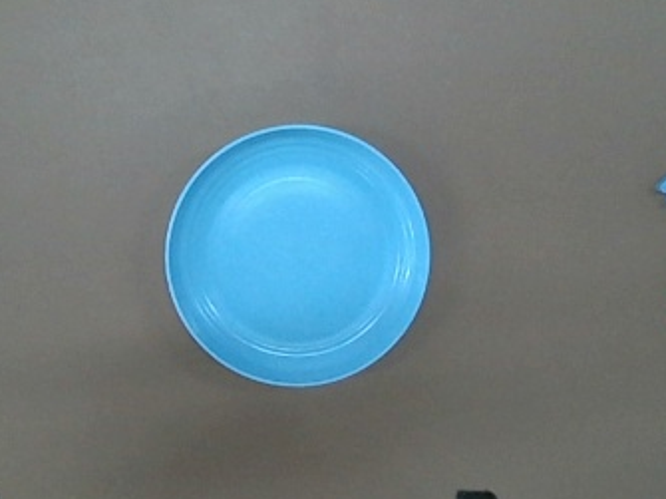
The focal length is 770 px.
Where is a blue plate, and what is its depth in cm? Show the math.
Pixel: (297, 237)
Edge pixels: (166, 255), (428, 255)
Size in pixels = 428 - 166 = 262 px
True size ~ 19.6 cm
Distance = focal length * true size / size in pixels = 770 * 19.6 / 262 = 57.6 cm
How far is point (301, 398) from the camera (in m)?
0.610
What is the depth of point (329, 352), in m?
0.593
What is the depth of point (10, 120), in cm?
58.3
